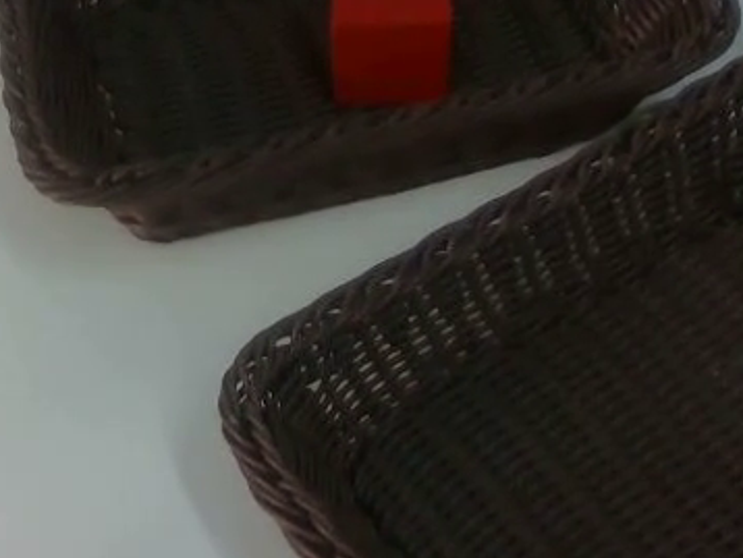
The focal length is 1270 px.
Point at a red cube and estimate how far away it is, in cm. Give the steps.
Location: (393, 13)
Opposite edges: (333, 20), (451, 20)
Size in pixels = 451 - 333 = 118 px
Physical size ≈ 4.8 cm
Distance from the camera = focal length · physical size / size in pixels = 1270 · 4.8 / 118 = 51.7 cm
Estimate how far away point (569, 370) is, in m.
0.491
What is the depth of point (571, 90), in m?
0.494
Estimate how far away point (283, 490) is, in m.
0.420
